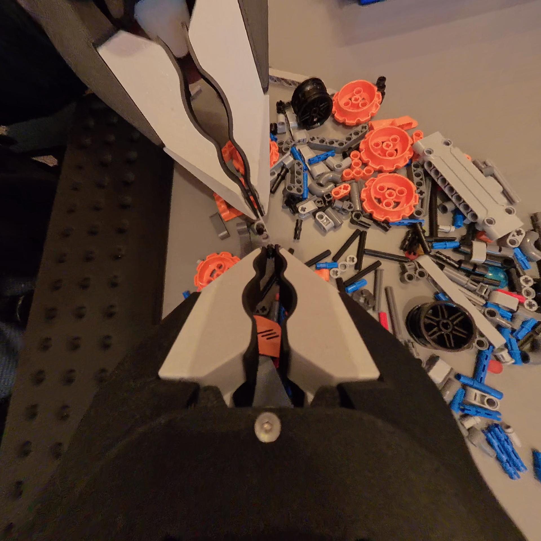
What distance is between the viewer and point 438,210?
0.568ft

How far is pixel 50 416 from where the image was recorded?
14.9 cm

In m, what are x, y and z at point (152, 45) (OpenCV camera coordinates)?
(-0.050, -0.096, 0.097)

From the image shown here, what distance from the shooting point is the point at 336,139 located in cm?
19.1

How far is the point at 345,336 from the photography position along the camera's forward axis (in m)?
0.075

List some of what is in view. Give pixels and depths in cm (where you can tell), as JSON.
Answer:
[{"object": "connector", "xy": [260, 226], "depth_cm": 16.3}, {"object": "short black pin", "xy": [270, 246]}]

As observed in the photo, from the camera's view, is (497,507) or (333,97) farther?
(333,97)

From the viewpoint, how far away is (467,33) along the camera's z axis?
0.210 meters

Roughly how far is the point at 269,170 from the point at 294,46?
0.637 ft

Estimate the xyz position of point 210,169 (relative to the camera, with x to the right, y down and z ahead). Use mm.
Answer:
(-33, -56, 125)

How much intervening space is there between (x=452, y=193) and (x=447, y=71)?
132mm

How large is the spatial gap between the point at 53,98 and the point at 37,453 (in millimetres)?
314

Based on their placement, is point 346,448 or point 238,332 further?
point 238,332

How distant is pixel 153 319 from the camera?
0.557 feet

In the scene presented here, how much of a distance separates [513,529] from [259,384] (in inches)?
5.21

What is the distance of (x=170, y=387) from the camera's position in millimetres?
60

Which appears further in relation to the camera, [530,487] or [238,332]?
[530,487]

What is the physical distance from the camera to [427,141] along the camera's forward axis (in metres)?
0.170
